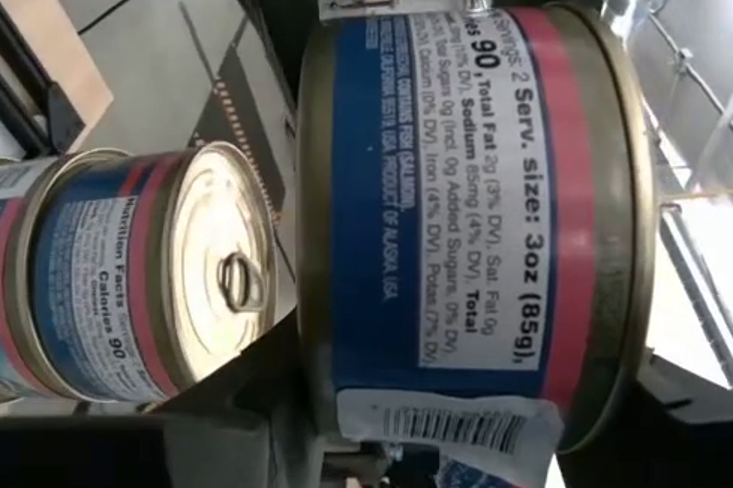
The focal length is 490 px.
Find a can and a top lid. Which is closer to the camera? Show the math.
Can: at (155, 259), depth ≈ 12.7 cm
Top lid: at (221, 253), depth ≈ 16.1 cm
Depths: 12.7 < 16.1
Answer: can
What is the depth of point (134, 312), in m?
0.128
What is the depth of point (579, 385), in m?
0.068
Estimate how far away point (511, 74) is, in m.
0.068
